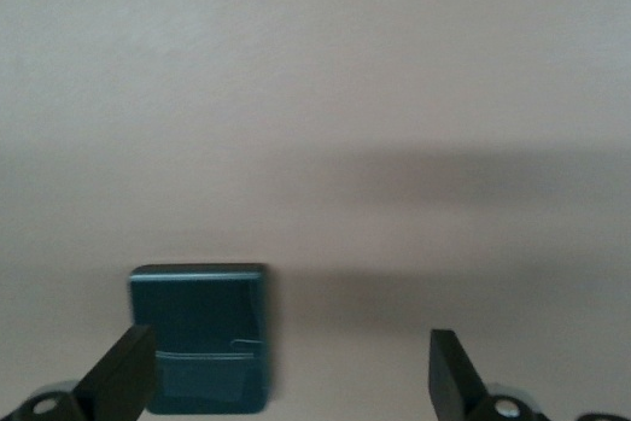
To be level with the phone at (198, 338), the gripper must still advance 8.5 centimetres.
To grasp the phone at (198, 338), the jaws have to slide left.
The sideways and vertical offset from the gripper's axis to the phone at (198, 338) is 5.8 centimetres left and 4.1 centimetres down.
